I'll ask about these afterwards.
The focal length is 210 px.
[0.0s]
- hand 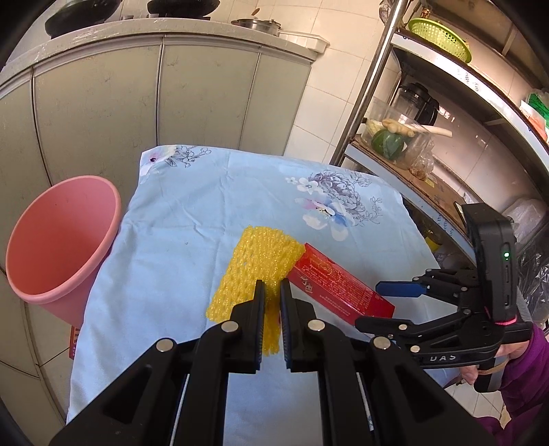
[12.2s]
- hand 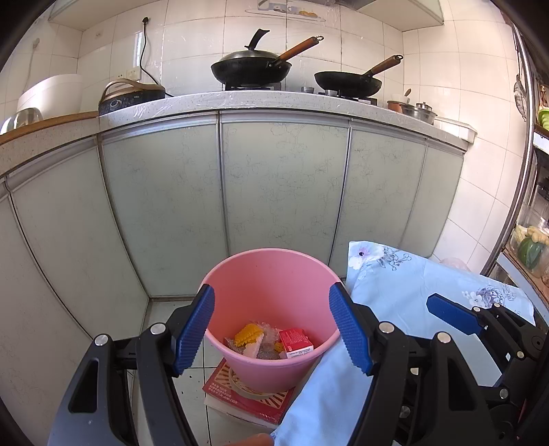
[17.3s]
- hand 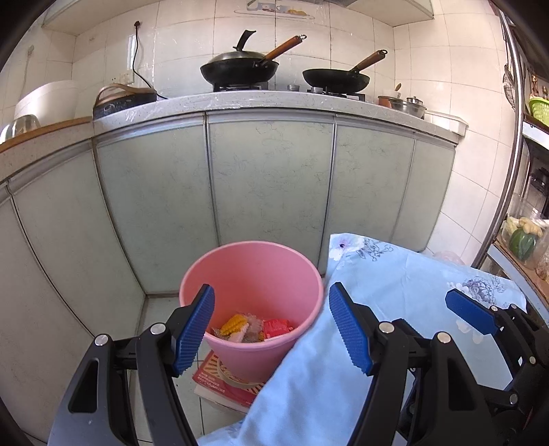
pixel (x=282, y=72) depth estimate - 35.1 inches
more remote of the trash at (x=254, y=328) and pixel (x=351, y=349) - the trash at (x=254, y=328)
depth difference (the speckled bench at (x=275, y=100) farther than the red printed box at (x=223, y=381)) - 5.3 inches
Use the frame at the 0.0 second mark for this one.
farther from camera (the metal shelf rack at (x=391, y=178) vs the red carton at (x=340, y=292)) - the metal shelf rack
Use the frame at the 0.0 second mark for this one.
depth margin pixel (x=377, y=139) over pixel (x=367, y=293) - 11.8 inches
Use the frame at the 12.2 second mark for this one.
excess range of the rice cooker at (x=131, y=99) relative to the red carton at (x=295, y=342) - 7.1 inches
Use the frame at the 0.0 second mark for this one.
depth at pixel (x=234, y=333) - 3.0 inches
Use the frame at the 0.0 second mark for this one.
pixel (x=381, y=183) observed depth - 17.0 inches
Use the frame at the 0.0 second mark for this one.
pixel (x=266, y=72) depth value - 27.2 inches
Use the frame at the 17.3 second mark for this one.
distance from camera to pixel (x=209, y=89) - 34.4 inches
